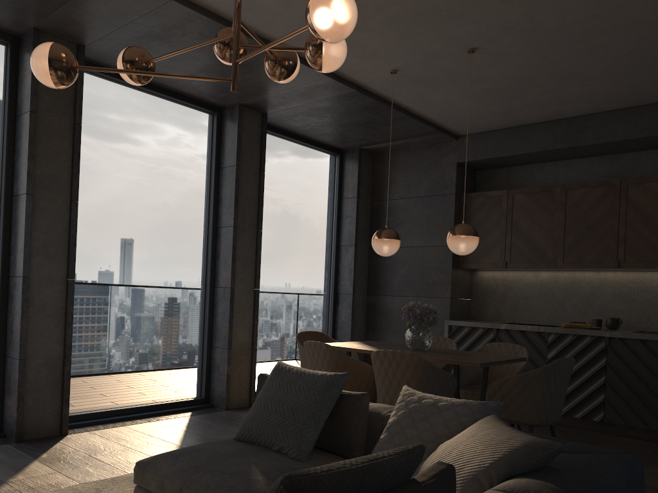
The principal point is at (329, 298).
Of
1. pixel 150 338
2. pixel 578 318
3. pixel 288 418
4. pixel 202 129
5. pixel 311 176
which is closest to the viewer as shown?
pixel 288 418

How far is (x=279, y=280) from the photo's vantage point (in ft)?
21.1

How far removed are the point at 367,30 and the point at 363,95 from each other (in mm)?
1153

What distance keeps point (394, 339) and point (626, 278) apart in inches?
103

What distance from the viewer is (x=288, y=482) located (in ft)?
3.81

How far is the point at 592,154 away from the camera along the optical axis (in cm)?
587

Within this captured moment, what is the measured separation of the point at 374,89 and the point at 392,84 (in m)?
0.47

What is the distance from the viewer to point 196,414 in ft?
17.4

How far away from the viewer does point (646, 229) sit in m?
5.31

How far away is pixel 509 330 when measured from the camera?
5924 mm

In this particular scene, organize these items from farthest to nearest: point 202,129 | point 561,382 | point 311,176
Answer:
1. point 311,176
2. point 202,129
3. point 561,382

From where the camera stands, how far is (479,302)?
677cm

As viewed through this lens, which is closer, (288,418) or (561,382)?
(288,418)

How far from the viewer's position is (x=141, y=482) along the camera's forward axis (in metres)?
2.67

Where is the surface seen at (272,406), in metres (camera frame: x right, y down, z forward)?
(-0.29, 0.55, 2.89)

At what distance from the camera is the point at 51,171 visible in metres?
4.25

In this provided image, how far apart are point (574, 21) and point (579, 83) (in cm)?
115

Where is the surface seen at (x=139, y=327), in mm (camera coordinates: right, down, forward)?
(-1720, 259, 5140)

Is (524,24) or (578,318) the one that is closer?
(524,24)

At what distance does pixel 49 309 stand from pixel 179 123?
7.15 ft

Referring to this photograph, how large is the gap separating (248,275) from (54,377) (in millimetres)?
2081

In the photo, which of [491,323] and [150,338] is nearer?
[150,338]

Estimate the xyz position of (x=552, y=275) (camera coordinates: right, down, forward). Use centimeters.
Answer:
(245, -26, 621)
